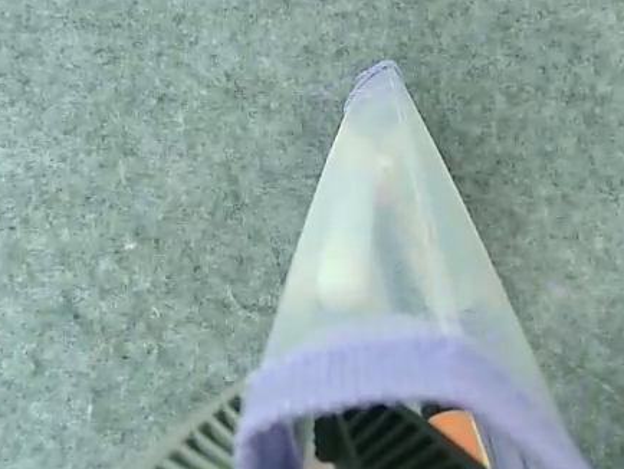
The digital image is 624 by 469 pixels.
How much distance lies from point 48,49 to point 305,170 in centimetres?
10.2

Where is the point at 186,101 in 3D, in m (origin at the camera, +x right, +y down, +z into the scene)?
(-0.047, -0.050, 0.252)

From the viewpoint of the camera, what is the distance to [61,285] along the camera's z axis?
0.252m

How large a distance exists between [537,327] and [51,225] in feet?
0.648

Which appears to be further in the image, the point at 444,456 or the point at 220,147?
the point at 220,147

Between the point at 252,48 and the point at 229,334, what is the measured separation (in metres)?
0.109

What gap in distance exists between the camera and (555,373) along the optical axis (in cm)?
27.3

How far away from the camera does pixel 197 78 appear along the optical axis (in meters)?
0.251

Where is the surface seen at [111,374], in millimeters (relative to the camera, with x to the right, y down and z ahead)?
(-78, 54, 255)

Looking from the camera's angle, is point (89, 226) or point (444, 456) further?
point (89, 226)

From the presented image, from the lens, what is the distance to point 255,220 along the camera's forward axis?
256mm

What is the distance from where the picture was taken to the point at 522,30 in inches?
10.00

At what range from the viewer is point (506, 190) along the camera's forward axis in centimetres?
26.2

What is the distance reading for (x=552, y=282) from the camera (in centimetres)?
26.7

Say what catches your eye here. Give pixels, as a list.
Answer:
- pouch [386,245]

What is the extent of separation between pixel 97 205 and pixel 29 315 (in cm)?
4.9

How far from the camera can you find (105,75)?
0.248 metres
